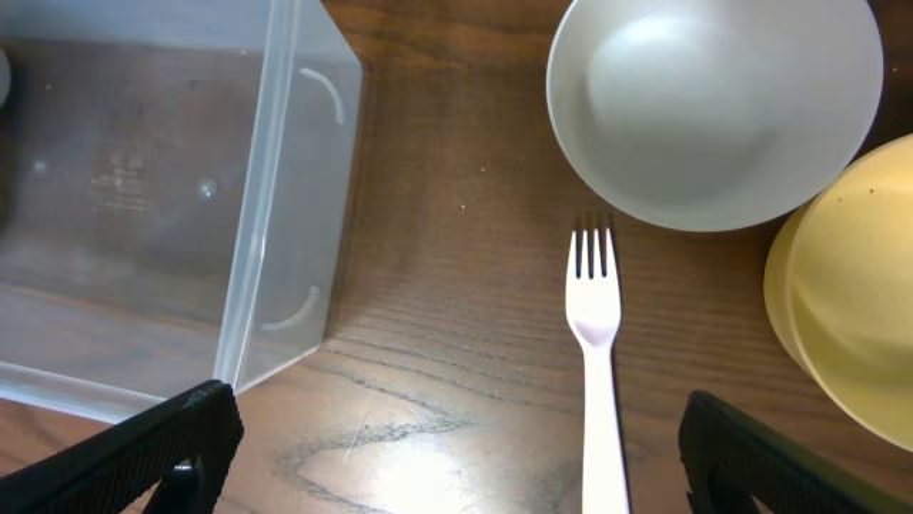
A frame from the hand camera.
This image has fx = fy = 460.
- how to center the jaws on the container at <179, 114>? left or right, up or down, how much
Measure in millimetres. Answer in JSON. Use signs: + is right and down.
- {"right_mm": -160, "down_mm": -34}
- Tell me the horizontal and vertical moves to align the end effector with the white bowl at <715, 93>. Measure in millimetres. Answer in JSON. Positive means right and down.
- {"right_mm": 124, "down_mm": -50}
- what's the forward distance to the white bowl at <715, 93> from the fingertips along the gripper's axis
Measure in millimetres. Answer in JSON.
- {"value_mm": 159}
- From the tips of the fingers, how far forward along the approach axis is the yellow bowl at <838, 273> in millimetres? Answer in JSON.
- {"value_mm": 114}
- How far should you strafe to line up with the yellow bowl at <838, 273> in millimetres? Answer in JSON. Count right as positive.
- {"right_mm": 173}
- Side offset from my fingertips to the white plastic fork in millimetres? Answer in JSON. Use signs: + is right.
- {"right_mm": 67}
